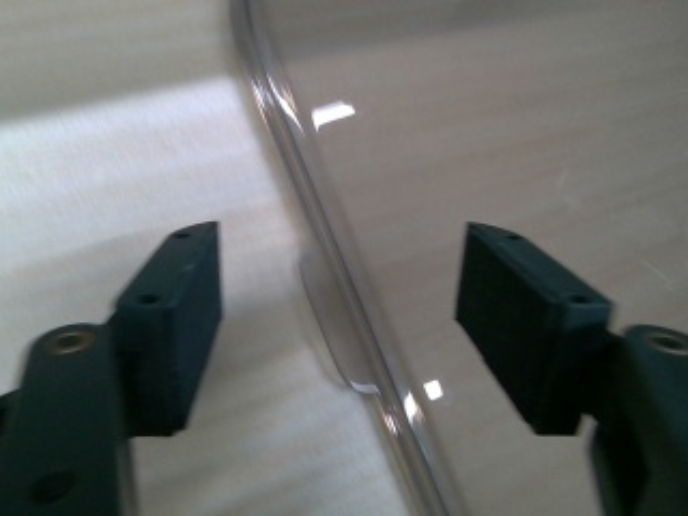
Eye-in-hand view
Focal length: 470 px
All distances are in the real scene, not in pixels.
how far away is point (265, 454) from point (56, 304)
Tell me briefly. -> About 6.4 cm apart.
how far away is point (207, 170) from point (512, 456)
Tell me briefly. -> About 12.6 cm apart.
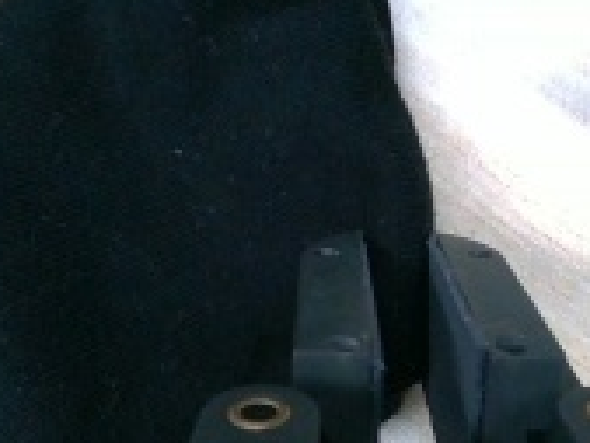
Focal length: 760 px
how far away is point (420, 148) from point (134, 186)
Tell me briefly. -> About 4.2 cm apart.
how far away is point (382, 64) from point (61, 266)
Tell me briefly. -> About 5.5 cm apart.
